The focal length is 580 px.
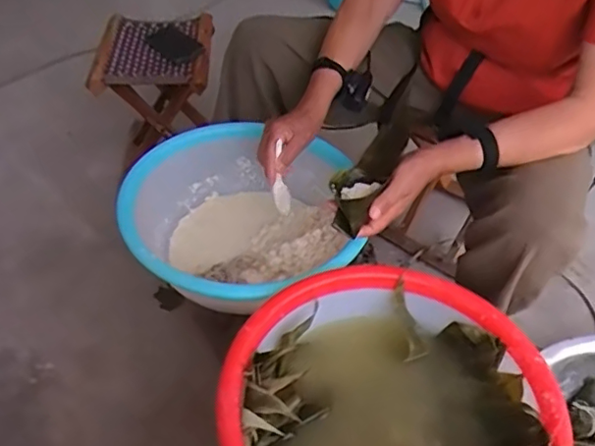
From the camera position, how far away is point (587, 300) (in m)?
1.136

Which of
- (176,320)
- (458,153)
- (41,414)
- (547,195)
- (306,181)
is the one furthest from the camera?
(176,320)

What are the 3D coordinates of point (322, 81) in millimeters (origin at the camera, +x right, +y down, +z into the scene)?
(40, -224, 915)

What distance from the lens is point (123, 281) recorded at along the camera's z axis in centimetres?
149.3

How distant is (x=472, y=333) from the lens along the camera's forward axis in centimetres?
71.6

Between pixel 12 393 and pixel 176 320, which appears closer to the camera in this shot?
pixel 12 393

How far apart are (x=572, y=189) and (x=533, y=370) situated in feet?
0.686

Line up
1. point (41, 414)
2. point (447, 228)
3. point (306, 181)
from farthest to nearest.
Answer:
1. point (447, 228)
2. point (41, 414)
3. point (306, 181)

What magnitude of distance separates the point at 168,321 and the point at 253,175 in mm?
374

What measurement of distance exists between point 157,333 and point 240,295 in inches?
20.05

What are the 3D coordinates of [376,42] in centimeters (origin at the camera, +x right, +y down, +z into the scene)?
(13.3, -30.2, 97.1)

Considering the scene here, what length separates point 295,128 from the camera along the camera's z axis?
87.7 cm

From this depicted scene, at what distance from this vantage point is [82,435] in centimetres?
105.7

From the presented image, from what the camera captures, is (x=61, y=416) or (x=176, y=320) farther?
(x=176, y=320)

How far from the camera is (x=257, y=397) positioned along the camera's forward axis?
0.637 meters

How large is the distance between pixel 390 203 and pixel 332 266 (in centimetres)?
13.0

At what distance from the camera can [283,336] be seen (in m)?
0.707

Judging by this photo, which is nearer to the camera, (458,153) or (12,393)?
(458,153)

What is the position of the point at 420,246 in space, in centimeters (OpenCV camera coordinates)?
(28.0, 5.2, 131.4)

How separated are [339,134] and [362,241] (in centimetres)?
55.2

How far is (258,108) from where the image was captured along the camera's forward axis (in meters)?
1.047

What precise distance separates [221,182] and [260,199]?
9.2 cm

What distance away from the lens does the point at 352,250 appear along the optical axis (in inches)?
31.80
